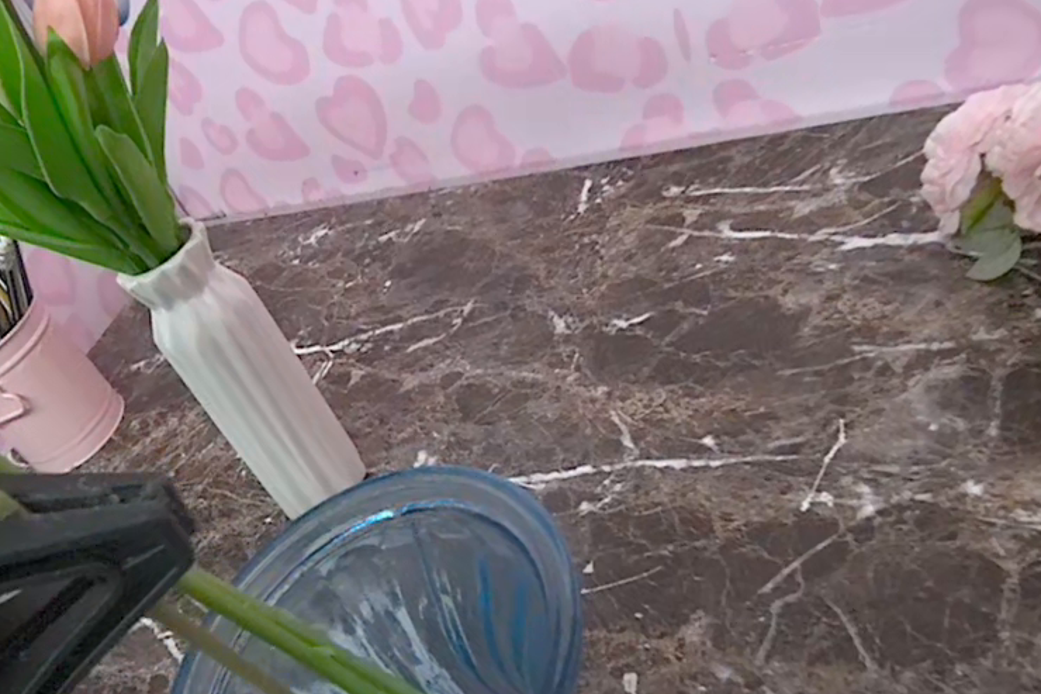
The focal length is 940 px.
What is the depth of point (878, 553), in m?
0.41
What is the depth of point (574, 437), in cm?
54.4
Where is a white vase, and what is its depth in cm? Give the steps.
Location: (225, 344)
Edges: (202, 405), (290, 344)
Span in the image = sqrt((290 - 202)^2 + (405 - 344)^2) = 107 px
Actual span ≈ 5.9 cm
Distance = focal length * actual span / span in the image = 940 * 5.9 / 107 = 51.8 cm
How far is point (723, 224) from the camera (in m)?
0.61
